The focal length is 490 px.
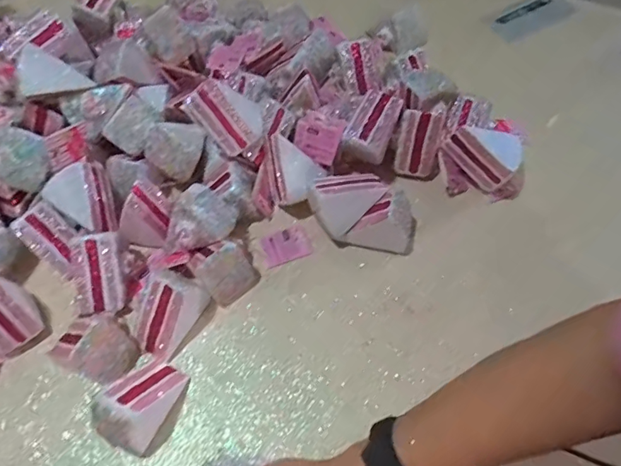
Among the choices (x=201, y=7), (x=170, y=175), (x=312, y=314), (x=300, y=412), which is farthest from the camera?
(x=201, y=7)

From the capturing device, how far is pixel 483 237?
716 mm

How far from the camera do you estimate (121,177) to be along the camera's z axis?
0.653 meters

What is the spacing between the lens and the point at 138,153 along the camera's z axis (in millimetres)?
658

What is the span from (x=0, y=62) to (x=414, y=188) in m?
0.606

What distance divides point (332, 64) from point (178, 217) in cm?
41.5

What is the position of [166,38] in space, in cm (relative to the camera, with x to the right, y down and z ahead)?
(-20.2, -27.2, 68.4)

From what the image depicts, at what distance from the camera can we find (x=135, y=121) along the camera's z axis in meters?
0.658

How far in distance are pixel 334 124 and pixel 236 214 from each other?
180 millimetres

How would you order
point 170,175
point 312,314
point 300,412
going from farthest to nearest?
point 170,175 > point 312,314 > point 300,412

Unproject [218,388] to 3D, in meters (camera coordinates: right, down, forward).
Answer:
(-0.102, 0.170, 0.535)

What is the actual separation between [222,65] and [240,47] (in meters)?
0.050

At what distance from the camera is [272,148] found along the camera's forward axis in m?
0.641

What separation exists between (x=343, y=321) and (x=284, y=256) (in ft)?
0.389

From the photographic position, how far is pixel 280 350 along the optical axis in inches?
22.14

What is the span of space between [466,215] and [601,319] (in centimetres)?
40.4

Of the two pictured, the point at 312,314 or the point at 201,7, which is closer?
the point at 312,314

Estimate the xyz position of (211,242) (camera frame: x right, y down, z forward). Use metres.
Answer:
(-0.118, 0.011, 0.579)

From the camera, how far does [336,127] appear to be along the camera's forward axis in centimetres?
65.6

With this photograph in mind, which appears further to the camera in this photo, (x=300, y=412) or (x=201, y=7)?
(x=201, y=7)

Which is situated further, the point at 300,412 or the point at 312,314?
the point at 312,314

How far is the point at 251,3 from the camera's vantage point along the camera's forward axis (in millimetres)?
883

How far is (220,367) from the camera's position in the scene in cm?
54.6
